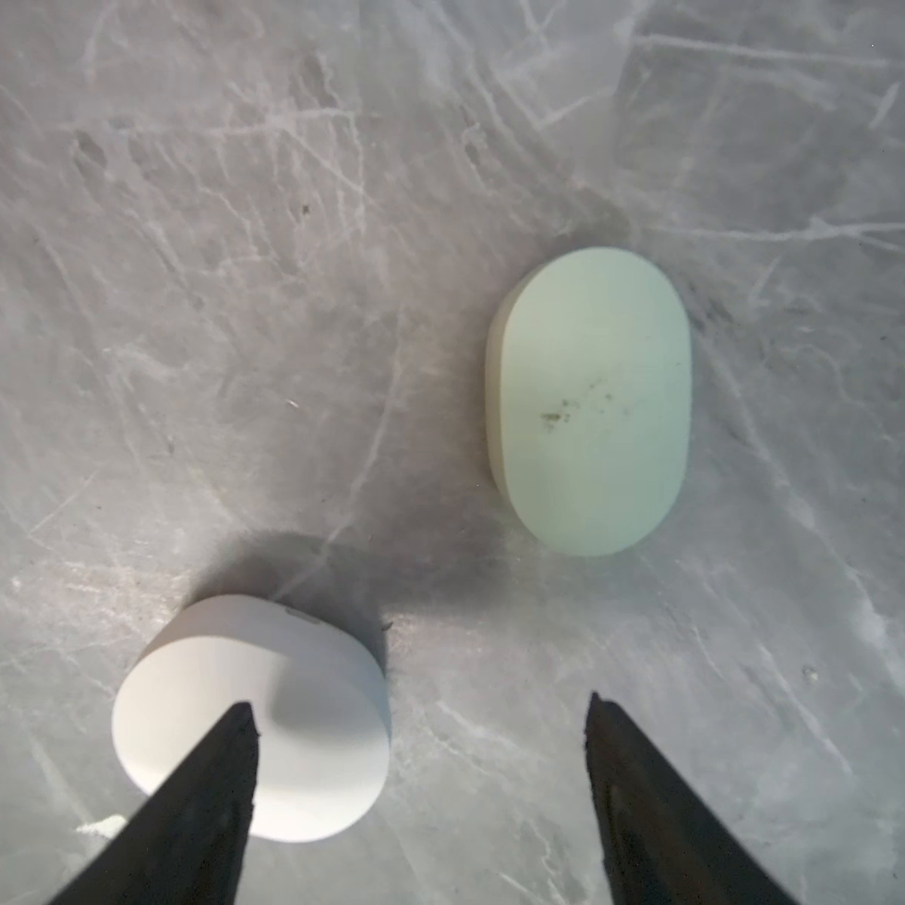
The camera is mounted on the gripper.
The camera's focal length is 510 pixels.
Q1. Check whether the end effector's approach axis comes within 2 centimeters of the mint green case at (592, 408).
A1. No.

Q2. What's the distance from my viewpoint to the mint green case at (592, 408)?
A2. 10.2 centimeters.

